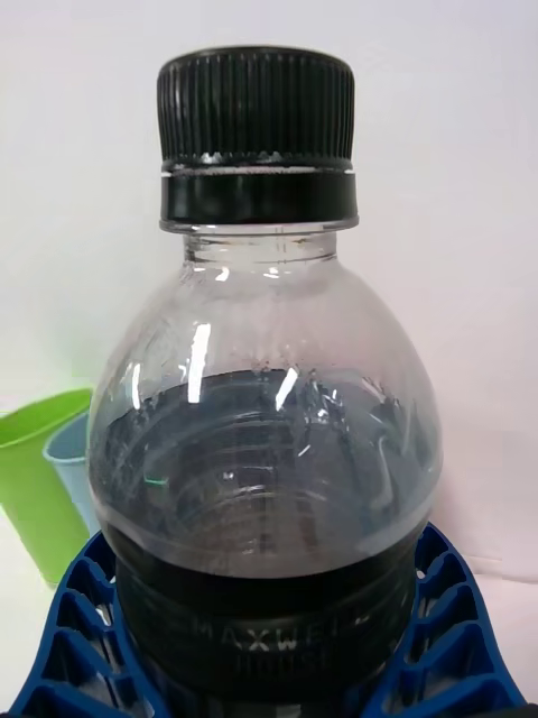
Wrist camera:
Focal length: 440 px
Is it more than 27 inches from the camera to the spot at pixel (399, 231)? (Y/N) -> N
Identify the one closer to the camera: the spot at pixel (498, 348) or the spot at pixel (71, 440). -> The spot at pixel (498, 348)
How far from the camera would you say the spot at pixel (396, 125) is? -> 12.4 inches
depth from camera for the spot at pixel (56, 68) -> 18.0 inches
